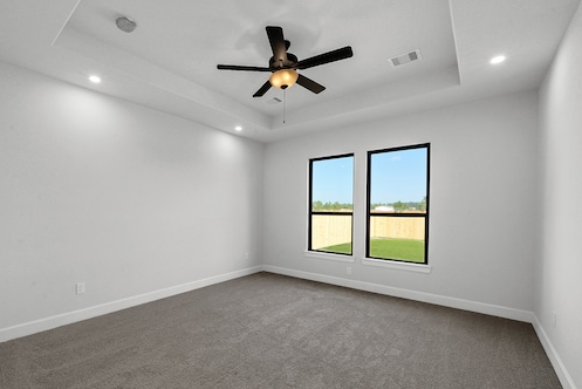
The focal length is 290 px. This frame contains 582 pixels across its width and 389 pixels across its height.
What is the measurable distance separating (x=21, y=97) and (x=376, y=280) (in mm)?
4966

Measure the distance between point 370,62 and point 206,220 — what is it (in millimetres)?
3212

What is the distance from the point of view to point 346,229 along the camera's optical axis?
17.2 ft

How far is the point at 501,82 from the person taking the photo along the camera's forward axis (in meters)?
3.57

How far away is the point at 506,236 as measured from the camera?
380cm

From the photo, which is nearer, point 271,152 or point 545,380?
point 545,380

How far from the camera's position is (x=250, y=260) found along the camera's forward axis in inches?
222

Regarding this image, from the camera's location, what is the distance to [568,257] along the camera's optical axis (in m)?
2.40

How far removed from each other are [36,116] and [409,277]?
196 inches

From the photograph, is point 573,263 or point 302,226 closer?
point 573,263

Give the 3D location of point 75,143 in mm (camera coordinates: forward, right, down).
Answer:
(3104, -2442, -573)

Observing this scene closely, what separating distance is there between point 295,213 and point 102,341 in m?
3.71

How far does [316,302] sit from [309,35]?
318 cm

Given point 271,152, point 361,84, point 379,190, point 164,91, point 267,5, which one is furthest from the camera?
point 271,152

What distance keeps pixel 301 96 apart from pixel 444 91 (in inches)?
70.4

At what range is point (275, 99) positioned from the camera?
14.3 feet

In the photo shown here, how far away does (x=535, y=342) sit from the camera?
3014 mm

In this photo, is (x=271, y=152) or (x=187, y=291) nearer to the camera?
(x=187, y=291)

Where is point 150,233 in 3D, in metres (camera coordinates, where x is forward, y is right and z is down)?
(3.85, -1.96, 0.55)

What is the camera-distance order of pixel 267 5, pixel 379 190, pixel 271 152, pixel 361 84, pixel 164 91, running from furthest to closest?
pixel 271 152 > pixel 379 190 > pixel 361 84 > pixel 164 91 > pixel 267 5

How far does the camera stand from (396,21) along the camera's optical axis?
2811mm

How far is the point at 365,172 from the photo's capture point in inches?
190

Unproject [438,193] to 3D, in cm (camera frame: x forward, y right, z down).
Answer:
(426, 196, 1)
